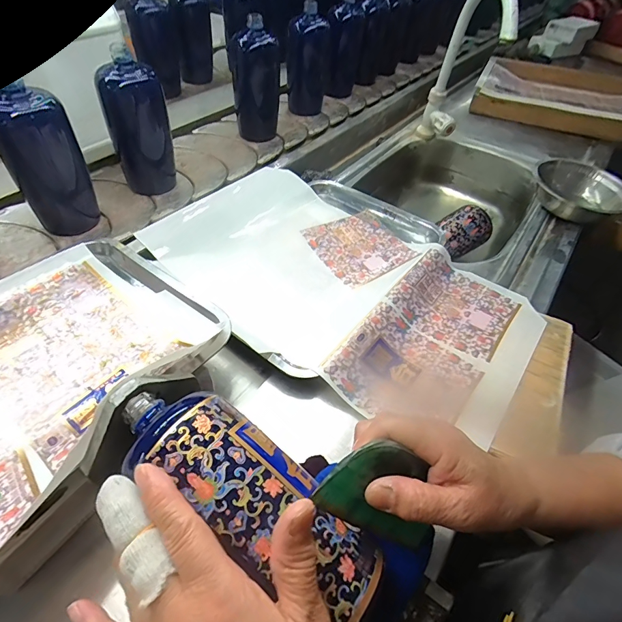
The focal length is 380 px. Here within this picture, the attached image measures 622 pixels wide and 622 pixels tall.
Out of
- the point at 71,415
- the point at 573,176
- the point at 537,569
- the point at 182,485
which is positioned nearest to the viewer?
the point at 182,485

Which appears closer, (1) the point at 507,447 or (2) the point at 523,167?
(1) the point at 507,447

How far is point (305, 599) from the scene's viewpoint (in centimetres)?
17.7

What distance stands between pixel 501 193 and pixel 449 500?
2.809 ft

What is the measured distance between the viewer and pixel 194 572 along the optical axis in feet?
0.596

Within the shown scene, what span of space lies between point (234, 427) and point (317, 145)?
636 millimetres

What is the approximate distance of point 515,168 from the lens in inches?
33.02

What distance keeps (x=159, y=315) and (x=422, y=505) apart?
31.3 centimetres

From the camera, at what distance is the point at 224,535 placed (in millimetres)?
208

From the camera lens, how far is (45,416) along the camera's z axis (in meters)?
0.333

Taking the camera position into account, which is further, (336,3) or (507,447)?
(336,3)

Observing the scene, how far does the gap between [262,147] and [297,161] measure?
0.091 meters

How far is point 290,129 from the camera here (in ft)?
2.610

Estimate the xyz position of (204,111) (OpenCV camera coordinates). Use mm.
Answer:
(-227, -427, 818)

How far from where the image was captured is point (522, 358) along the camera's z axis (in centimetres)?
44.4

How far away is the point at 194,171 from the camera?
664mm

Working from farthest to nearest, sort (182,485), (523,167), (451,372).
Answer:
(523,167)
(451,372)
(182,485)

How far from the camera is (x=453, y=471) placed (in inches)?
9.24

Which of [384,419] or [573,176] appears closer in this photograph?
[384,419]

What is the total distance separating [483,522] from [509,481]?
3.2 centimetres

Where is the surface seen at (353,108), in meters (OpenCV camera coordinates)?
(0.100, -0.472, 0.893)

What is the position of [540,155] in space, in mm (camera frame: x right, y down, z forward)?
(530, -358, 883)

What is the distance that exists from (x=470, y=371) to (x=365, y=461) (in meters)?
0.247
